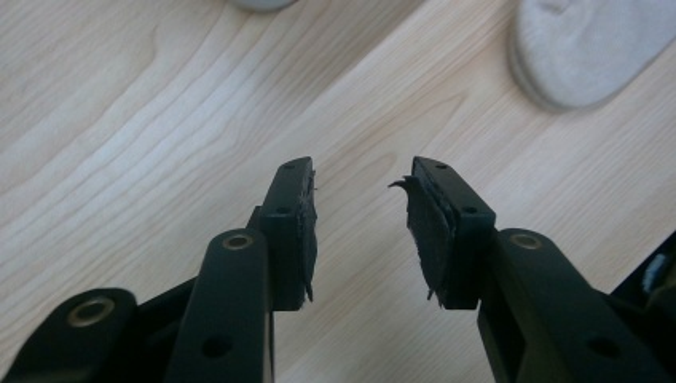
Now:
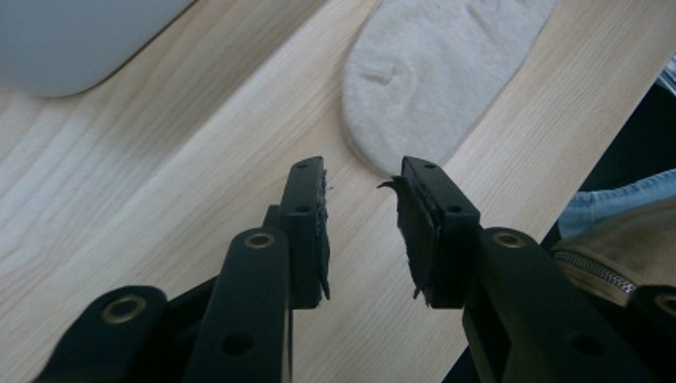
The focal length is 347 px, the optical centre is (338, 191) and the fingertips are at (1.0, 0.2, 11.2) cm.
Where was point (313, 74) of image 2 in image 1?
[485, 2]
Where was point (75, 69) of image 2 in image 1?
out of view
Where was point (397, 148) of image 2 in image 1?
[565, 80]
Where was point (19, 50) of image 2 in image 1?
out of view
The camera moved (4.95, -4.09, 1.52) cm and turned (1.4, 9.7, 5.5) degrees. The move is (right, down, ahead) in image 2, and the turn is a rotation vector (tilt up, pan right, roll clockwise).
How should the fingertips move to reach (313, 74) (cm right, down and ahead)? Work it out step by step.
Match in image 1: (485, 2)
Lens distortion: small
Without the rotation = (485, 2) rotated by (-1.4, -9.7, -5.5) degrees = (402, 12)
Disparity in x = 402 - 313 = 89 px
Pixels from centre = 402 - 338 = 64 px
Depth = (focal length * move right - pixels from centre * move ahead) / disparity = (347 * 4.95 - 64 * 1.52) / 89 = (1717.65 - 97.28) / 89 = 1620.37 / 89 = 18.2 cm
Right of the camera = (x - centre x) * depth / focal length = (313 - 338) * 18.2 / 347 = -1.3 cm
Down from the camera = (y - centre y) * depth / focal length = (74 - 191) * 18.2 / 347 = -6.1 cm
From the fingertips = (right, down, depth) - fingertips = (-1.3, -6.1, 18.2) - (1.0, 0.2, 11.2) = (-2.3, -6.3, 7.0) cm
Between the fingers? no
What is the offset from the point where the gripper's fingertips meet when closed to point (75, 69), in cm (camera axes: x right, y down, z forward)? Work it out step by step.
Match in image 1: out of view, so can't triangulate
Depth by eye ≈ 15.1 cm
Right of the camera ≈ -11.6 cm
Down from the camera ≈ -5.4 cm
From the fingertips = (right, down, depth) - fingertips = (-11.6, -5.4, 15.1) - (1.0, 0.2, 11.2) = (-12.6, -5.6, 3.9) cm
Between the fingers? no
